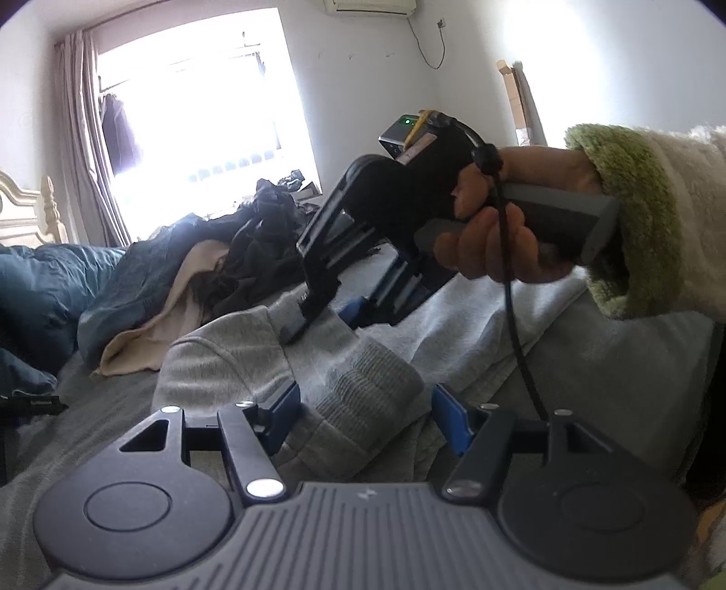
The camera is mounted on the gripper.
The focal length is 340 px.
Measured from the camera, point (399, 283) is 0.28m away.
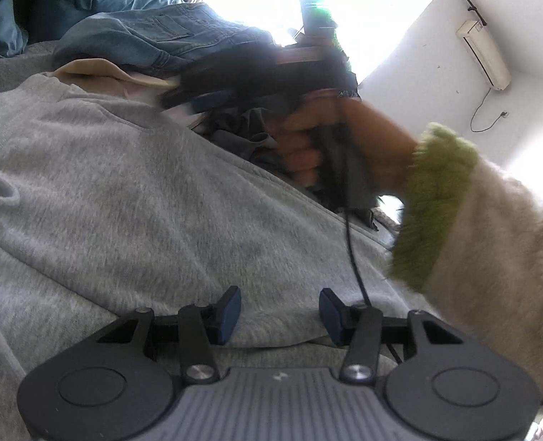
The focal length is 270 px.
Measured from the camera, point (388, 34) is 1.91m away.
